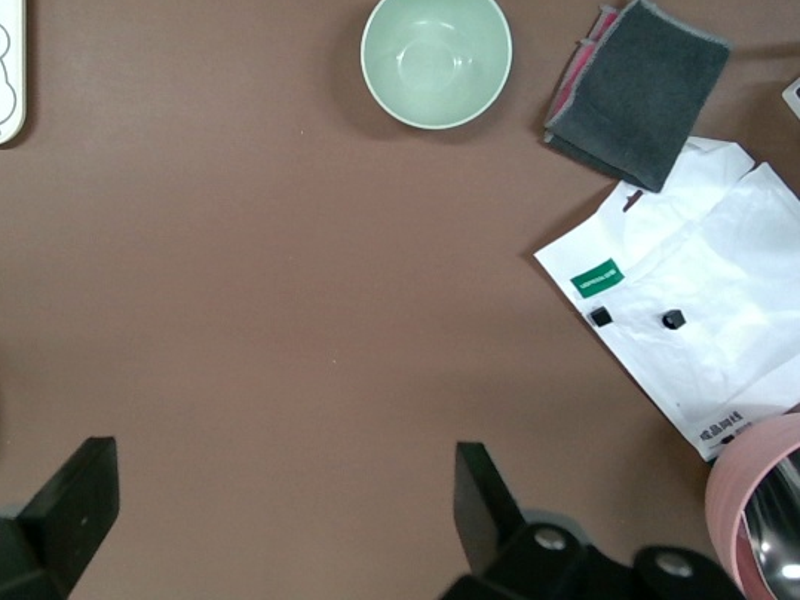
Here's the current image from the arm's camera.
Side to side, the width of the grey cloth is about 12.3 centimetres.
The distance from the camera to the green bowl is 49.8 centimetres.
From the lens, the grey cloth is about 49.5 centimetres away.
